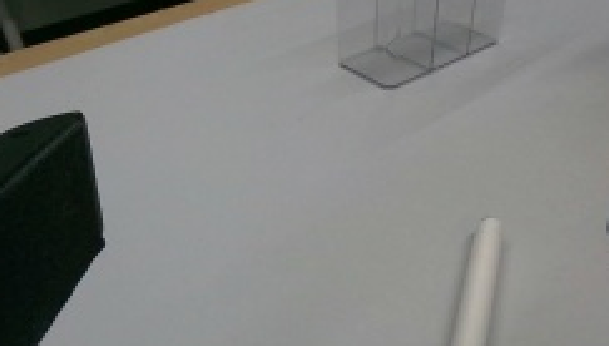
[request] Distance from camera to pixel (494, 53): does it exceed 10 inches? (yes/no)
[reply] yes
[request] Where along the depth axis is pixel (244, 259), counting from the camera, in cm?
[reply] 25.8 centimeters
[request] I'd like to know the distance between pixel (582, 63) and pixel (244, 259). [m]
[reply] 0.307 meters
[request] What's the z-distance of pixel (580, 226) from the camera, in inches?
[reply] 10.3 inches
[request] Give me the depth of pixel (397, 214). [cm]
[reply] 27.8 centimeters
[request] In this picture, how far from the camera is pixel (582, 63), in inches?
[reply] 15.9 inches
